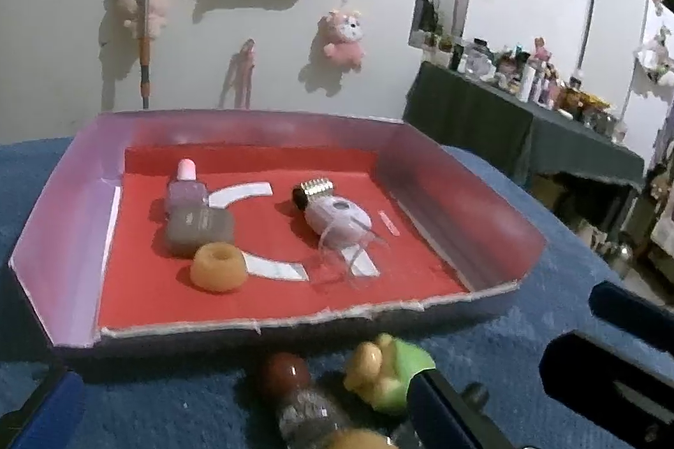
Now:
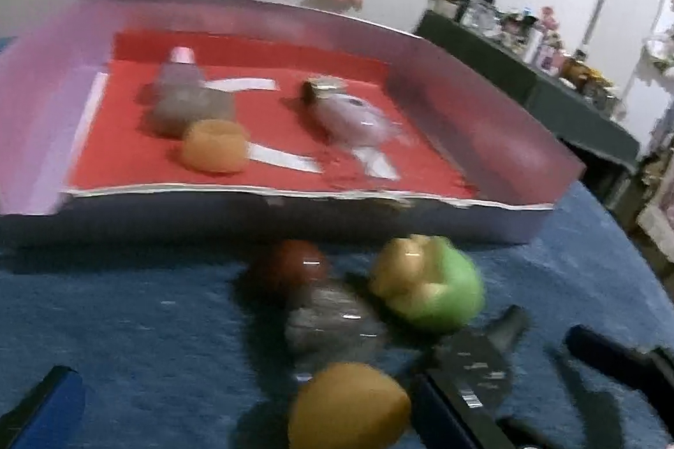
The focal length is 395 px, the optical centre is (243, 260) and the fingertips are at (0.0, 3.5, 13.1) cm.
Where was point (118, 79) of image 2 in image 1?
[131, 194]
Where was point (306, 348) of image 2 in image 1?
[294, 436]
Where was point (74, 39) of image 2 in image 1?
[92, 159]
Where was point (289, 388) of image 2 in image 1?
out of view
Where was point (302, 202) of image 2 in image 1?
[283, 328]
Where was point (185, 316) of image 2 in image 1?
[199, 415]
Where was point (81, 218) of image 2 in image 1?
[113, 348]
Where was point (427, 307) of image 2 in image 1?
[385, 399]
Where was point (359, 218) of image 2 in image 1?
[333, 330]
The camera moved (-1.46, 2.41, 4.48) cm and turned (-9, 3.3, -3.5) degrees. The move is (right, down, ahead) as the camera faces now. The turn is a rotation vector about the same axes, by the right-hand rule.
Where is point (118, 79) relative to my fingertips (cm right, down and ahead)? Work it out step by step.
In image 1: (131, 194)
Lens distortion: too large to triangulate
Estimated depth ~ 27.0 cm
Right of the camera ~ -9.6 cm
Down from the camera ~ -13.9 cm
Offset = (right, down, depth) - fingertips = (-9.6, -13.9, 27.0) - (0.0, 3.5, 13.1) = (-9.6, -17.4, 13.9) cm
If I closed now, would that point be between the fingertips? no
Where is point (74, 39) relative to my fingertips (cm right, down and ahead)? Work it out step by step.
In image 1: (92, 159)
Lens distortion: too large to triangulate
Estimated depth ~ 24.5 cm
Right of the camera ~ -12.8 cm
Down from the camera ~ -16.8 cm
Offset = (right, down, depth) - fingertips = (-12.8, -16.8, 24.5) - (0.0, 3.5, 13.1) = (-12.8, -20.3, 11.4) cm
If I closed now, would that point be between the fingertips? no
